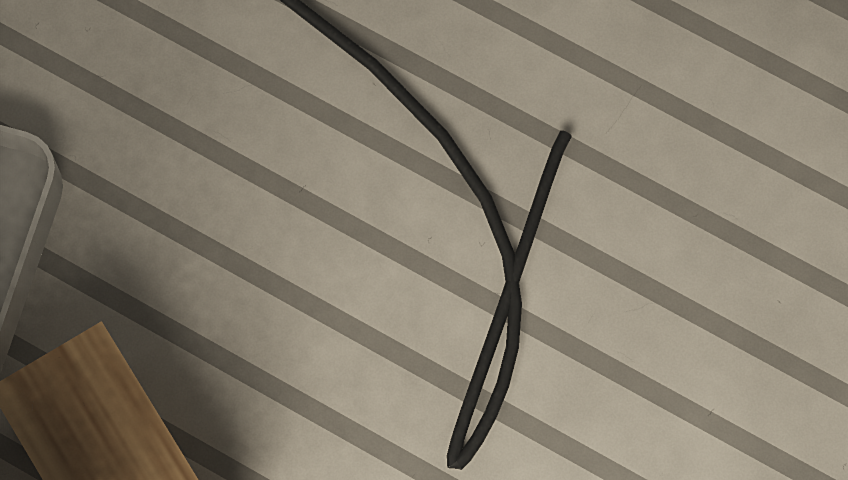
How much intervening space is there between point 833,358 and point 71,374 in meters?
0.30

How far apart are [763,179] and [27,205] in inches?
11.65

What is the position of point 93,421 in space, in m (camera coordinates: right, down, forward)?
(-0.121, 0.066, 0.914)

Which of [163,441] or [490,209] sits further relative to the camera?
[490,209]

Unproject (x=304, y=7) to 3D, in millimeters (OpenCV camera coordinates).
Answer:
(-49, -95, 1023)

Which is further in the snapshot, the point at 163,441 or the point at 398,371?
the point at 398,371

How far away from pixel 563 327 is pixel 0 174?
0.23m

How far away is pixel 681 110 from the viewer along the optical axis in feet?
3.33

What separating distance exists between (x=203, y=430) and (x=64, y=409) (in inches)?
3.03

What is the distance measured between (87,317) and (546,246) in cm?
18.5

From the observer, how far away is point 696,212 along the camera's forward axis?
100.3 centimetres

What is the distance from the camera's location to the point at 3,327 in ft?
3.17

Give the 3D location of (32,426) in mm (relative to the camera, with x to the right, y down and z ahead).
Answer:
(-143, 68, 914)

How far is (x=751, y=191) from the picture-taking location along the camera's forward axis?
3.298ft

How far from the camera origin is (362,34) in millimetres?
1025

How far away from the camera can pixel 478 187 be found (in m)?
1.00

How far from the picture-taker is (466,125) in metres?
1.01

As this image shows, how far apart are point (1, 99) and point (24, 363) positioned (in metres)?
0.11

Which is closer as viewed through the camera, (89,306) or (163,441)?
(163,441)

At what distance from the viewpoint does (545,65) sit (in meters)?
1.02

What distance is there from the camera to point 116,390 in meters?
0.92
